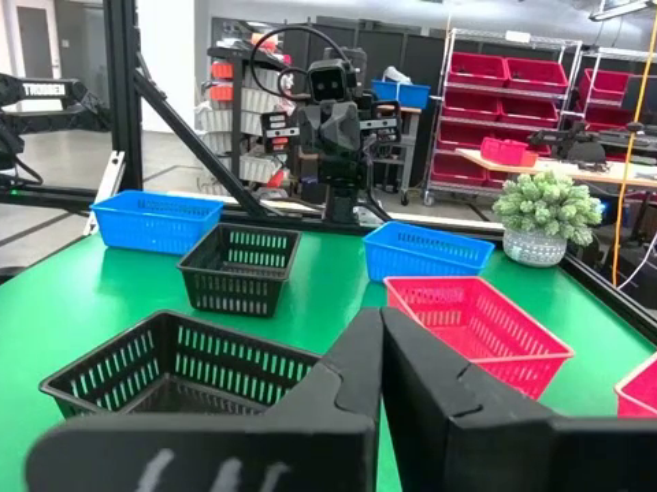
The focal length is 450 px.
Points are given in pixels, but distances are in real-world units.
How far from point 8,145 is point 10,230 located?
8.799ft

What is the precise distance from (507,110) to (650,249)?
1.730 m

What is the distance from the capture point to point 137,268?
539mm

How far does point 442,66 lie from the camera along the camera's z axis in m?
4.051

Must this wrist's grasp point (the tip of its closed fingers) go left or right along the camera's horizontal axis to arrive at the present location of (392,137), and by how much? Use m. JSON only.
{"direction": "right", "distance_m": 0.071}

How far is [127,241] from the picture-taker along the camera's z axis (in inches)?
22.74

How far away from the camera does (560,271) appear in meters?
0.663

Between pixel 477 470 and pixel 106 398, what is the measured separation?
1.006 feet

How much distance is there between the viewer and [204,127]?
2746 mm

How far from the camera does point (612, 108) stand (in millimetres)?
3655

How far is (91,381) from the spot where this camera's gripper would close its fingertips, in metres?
0.251

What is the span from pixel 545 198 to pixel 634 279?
2.430 meters

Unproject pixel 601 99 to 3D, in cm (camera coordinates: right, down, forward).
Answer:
(228.4, -123.0, 366.4)

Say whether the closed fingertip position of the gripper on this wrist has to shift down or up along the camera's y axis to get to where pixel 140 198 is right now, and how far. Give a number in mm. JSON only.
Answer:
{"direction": "up", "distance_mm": 89}

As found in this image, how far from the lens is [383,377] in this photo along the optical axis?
0.088 metres

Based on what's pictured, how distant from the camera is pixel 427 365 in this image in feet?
0.241

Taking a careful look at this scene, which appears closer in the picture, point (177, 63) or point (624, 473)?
point (624, 473)

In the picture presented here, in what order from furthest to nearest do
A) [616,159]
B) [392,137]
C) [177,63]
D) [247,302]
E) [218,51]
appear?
[177,63] → [616,159] → [218,51] → [392,137] → [247,302]

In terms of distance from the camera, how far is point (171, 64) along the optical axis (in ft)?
13.301

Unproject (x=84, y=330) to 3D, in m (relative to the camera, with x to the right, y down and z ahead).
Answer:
(-0.221, 0.076, 0.404)

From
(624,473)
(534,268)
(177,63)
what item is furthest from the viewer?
(177,63)

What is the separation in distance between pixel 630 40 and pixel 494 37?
129.6cm

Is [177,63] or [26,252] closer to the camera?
[26,252]

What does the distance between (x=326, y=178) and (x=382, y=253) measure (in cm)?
23.2

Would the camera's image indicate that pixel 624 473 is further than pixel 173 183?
No

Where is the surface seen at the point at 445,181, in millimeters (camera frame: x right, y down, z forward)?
(1089, -602, 4120)

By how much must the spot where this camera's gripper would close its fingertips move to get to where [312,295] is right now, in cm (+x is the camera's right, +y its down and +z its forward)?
(-3.0, 3.8, 40.6)
